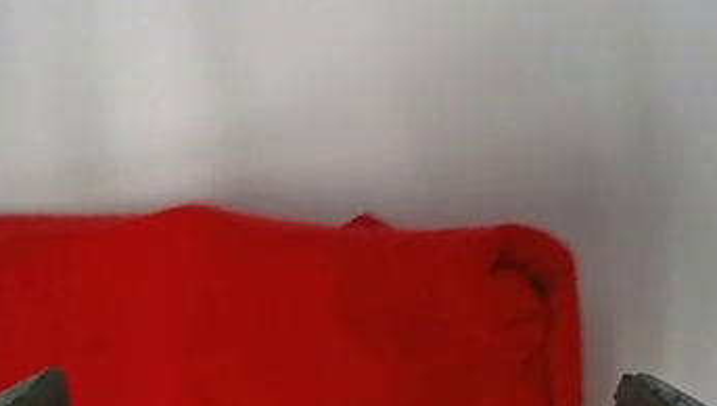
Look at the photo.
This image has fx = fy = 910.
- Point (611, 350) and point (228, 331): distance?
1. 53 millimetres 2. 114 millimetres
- 2
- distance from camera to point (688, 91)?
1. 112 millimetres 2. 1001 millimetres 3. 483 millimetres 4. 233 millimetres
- 4
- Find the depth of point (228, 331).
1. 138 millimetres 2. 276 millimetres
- 2
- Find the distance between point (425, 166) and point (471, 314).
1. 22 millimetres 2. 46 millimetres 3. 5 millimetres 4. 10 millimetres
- 2
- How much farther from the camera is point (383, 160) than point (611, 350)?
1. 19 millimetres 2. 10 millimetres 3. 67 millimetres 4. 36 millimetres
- 4
